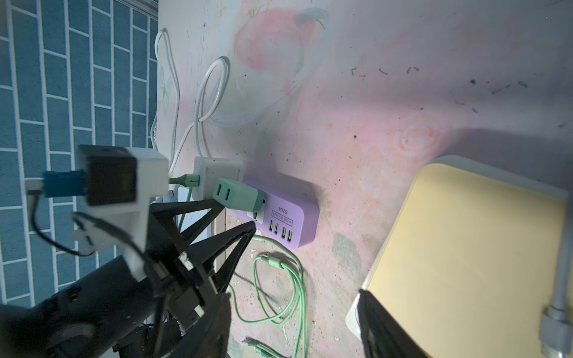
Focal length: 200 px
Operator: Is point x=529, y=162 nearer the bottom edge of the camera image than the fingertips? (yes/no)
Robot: No.
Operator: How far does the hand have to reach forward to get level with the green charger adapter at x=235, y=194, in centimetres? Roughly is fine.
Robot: 14 cm.
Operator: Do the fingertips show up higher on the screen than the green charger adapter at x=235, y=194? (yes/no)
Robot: No.
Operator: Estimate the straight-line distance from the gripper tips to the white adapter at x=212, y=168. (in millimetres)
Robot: 190 mm.
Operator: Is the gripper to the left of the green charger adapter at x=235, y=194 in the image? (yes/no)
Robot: No.
